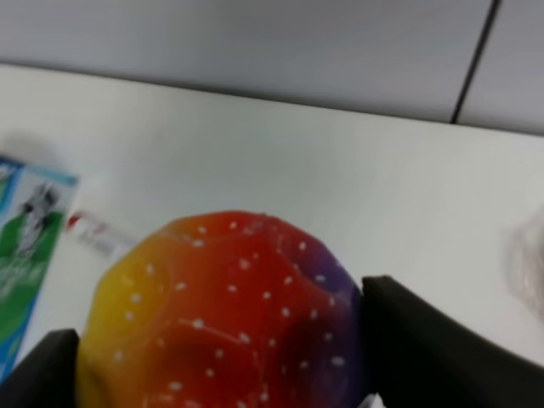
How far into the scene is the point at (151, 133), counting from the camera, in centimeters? About 36.8 cm from the camera.
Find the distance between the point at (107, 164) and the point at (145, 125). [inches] roughly 1.6 in
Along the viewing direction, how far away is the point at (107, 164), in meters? 0.372 m from the camera.
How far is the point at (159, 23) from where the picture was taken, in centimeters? 31.9 cm, roughly.
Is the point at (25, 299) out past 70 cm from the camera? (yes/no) no
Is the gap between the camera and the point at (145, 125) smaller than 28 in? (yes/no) yes
